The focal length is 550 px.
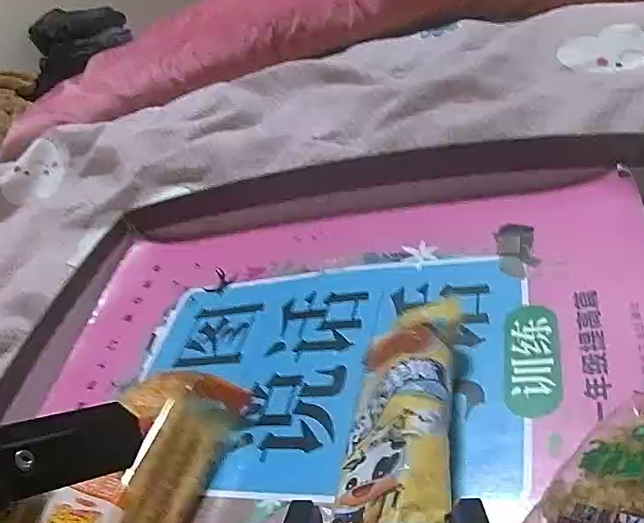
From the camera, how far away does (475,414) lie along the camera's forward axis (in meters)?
0.165

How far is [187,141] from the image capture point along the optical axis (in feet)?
1.423

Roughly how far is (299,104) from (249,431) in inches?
11.63

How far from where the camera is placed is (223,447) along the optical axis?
18.5 centimetres

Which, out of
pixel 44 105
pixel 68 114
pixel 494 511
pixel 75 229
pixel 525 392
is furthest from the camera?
pixel 44 105

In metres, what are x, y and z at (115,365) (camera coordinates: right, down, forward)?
(-0.103, 0.047, 0.253)

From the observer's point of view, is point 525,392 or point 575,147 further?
point 575,147

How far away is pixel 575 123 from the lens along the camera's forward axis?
0.885 ft

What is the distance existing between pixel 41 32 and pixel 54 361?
88.07 inches

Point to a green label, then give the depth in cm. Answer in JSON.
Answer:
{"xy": [642, 501], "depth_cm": 9.2}

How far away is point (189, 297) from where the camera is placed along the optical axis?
0.278m

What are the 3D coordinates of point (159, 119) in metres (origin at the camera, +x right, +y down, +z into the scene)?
(-0.154, -0.138, 0.493)

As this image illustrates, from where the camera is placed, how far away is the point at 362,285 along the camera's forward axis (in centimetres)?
23.6

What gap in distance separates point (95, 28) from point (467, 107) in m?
2.136

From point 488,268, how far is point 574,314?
0.045 metres

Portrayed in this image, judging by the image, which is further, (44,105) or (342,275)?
(44,105)

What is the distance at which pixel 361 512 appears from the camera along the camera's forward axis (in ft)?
0.365

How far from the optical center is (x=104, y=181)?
1.500 ft
